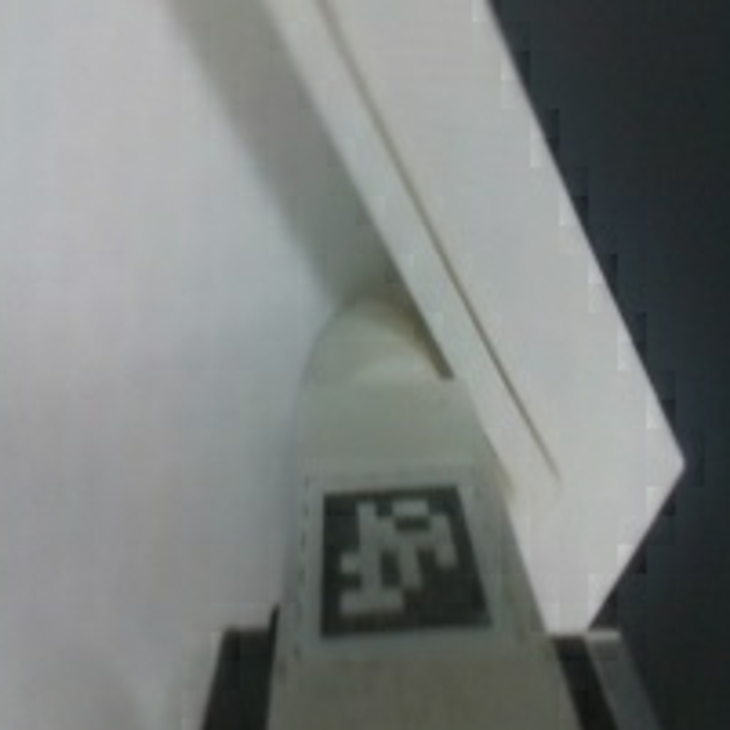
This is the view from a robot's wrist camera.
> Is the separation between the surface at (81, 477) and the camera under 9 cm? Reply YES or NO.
NO
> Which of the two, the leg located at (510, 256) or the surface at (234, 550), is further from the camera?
The surface at (234, 550)
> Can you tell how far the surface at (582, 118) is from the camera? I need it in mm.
133 mm
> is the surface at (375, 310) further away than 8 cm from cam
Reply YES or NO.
YES
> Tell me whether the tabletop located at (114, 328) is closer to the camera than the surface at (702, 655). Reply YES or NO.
YES
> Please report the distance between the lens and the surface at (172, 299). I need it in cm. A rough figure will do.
13 cm
